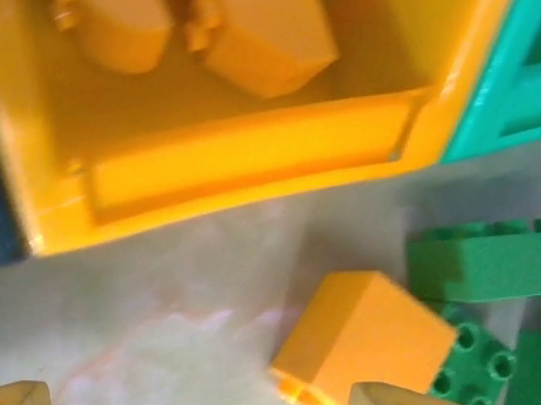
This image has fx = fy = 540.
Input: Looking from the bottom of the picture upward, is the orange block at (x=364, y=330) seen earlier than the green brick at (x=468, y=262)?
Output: Yes.
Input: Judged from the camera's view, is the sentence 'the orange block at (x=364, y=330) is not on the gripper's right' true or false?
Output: False.
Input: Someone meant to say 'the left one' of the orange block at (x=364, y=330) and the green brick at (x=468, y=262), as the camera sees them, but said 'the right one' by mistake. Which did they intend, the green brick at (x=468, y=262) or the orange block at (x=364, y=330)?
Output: The orange block.
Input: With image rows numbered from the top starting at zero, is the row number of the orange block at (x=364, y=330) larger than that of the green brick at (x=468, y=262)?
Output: Yes.
